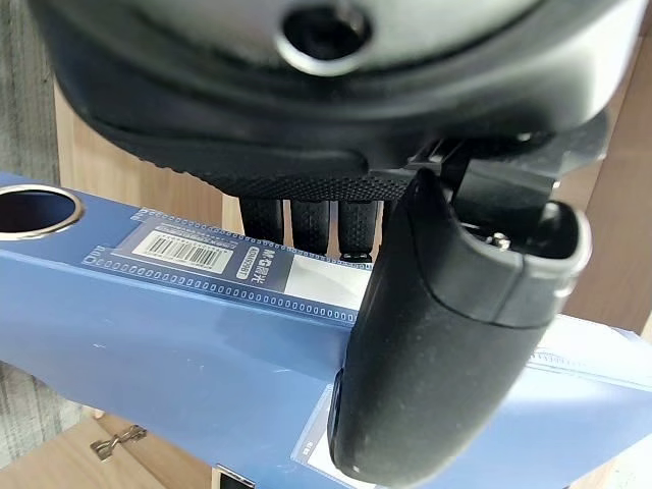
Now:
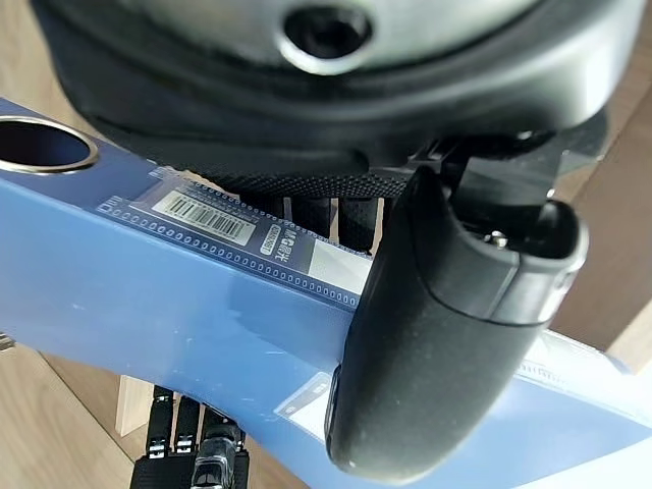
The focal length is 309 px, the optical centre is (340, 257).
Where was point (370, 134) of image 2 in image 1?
on the gripper
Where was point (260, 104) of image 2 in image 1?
on the gripper
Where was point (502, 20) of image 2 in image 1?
on the gripper
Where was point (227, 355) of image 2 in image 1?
hidden
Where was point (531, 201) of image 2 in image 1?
on the gripper
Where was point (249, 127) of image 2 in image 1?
on the gripper
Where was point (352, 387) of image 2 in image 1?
on the gripper
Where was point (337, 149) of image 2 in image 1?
on the gripper
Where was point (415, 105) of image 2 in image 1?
on the gripper
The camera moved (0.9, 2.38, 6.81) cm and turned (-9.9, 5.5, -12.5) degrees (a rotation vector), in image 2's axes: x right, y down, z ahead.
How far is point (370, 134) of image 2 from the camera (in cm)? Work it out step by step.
Same point in image 1: it moves with the camera, so can't triangulate
Depth by eye ~ 4.9 cm
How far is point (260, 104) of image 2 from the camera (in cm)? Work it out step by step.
Same point in image 1: it moves with the camera, so can't triangulate
Depth by eye ~ 4.8 cm
